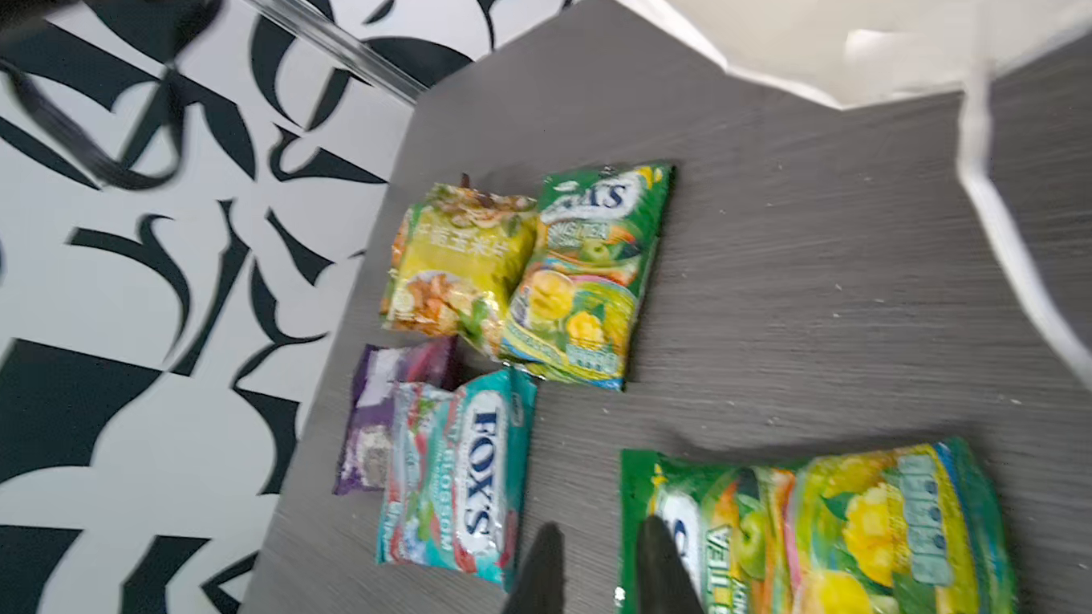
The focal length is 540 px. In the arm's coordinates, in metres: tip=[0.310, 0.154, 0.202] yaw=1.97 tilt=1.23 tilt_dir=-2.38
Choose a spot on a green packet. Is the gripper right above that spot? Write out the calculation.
Green packet: pixel (842, 557)
Going straight down, the gripper lands at: (912, 586)
Error right in the picture ≈ -0.022 m
Error up in the picture ≈ 0.009 m
Picture right, in the arm's axes = (cos(yaw), sin(yaw)) = (cos(1.97), sin(1.97)) = (-0.389, 0.921)
Picture up, in the arm's axes = (-sin(yaw), cos(yaw)) = (-0.921, -0.389)
Move = error right · picture right + error up · picture up = -0.022 · (-0.389, 0.921) + 0.009 · (-0.921, -0.389) = (0.000, -0.024) m
Target = tip + move = (0.310, 0.154) + (0.000, -0.024) = (0.310, 0.130) m
Length of the move = √(0.000² + (-0.024)²) = 0.024 m
Lined up (within 0.02 m)? 0.024 ≥ 0.02, so no
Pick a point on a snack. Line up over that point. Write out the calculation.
Snack: pixel (574, 306)
Going straight down, the gripper lands at: (912, 586)
Error right in the picture ≈ -0.160 m
Error up in the picture ≈ 0.156 m
Picture right, in the arm's axes = (cos(yaw), sin(yaw)) = (cos(1.97), sin(1.97)) = (-0.389, 0.921)
Picture up, in the arm's axes = (-sin(yaw), cos(yaw)) = (-0.921, -0.389)
Move = error right · picture right + error up · picture up = -0.160 · (-0.389, 0.921) + 0.156 · (-0.921, -0.389) = (-0.081, -0.208) m
Target = tip + move = (0.310, 0.154) + (-0.081, -0.208) = (0.229, -0.054) m
Length of the move = √((-0.081)² + (-0.208)²) = 0.223 m
Lined up already (within 0.02 m)? 0.223 ≥ 0.02, so no
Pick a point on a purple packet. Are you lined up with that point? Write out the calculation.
Purple packet: pixel (424, 363)
Going straight down, the gripper lands at: (912, 586)
Error right in the picture ≈ -0.356 m
Error up in the picture ≈ 0.177 m
Picture right, in the arm's axes = (cos(yaw), sin(yaw)) = (cos(1.97), sin(1.97)) = (-0.389, 0.921)
Picture up, in the arm's axes = (-sin(yaw), cos(yaw)) = (-0.921, -0.389)
Move = error right · picture right + error up · picture up = -0.356 · (-0.389, 0.921) + 0.177 · (-0.921, -0.389) = (-0.025, -0.397) m
Target = tip + move = (0.310, 0.154) + (-0.025, -0.397) = (0.285, -0.243) m
Length of the move = √((-0.025)² + (-0.397)²) = 0.398 m
Lined up (within 0.02 m)? 0.398 ≥ 0.02, so no
